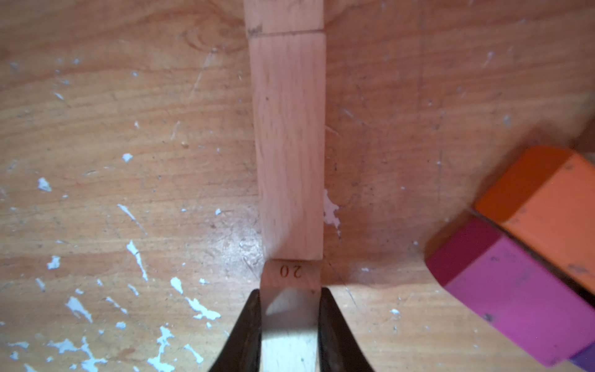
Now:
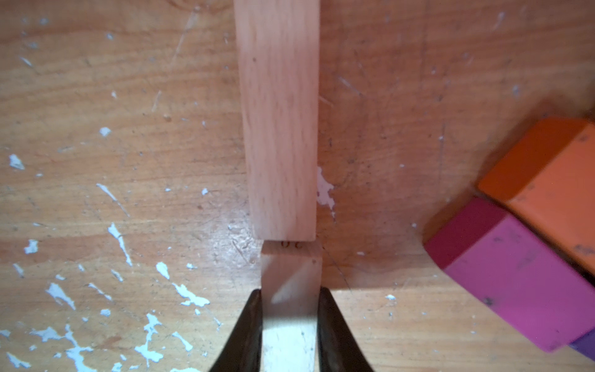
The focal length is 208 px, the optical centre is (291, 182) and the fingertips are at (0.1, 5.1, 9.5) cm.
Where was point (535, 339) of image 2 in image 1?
[535, 354]
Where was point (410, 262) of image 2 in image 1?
[412, 278]
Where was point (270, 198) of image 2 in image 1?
[280, 221]
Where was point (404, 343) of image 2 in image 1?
[409, 357]
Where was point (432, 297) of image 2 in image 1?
[435, 312]
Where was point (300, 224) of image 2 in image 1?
[308, 245]
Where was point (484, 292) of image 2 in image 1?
[483, 308]
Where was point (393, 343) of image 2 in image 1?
[398, 356]
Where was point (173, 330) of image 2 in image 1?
[185, 343]
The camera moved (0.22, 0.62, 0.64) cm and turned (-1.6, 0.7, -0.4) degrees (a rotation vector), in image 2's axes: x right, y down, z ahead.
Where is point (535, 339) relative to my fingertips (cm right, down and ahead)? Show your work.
Match in image 1: (535, 354)
Lens distortion: small
Corrected for the turn = (535, 354) rotated by (1.6, -0.7, 0.4) degrees = (523, 344)
Shift in x = 523 − 535 = -12 px
Pixels from centre = 523 − 291 = 232 px
Depth = (focal length × move right − pixels from centre × move ahead) / shift = (208 × 0.22 − 232 × 0.64) / (-12) = (45.76 − 148.48) / (-12) = -102.72 / (-12) = 8.6 cm
Right of the camera ≈ 10.0 cm
Down from the camera ≈ 6.1 cm
Offset = (right, down, depth) − fingertips = (10.0, 6.1, 8.6) − (0.1, 5.1, 9.5) = (9.9, 1.0, -0.9) cm
Between the fingers? no
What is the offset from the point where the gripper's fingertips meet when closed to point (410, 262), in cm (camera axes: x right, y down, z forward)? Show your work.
Match in image 1: (412, 278)
Lens distortion: small
Corrected for the turn = (412, 278) rotated by (1.6, -0.7, 0.4) degrees = (407, 271)
Shift in y = 271 − 262 = 9 px, too small to triangulate
Depth ≈ 9.5 cm
Right of the camera ≈ 5.4 cm
Down from the camera ≈ 3.4 cm
Offset = (right, down, depth) − fingertips = (5.4, 3.4, 9.5) − (0.1, 5.1, 9.5) = (5.3, -1.7, 0.0) cm
Between the fingers? no
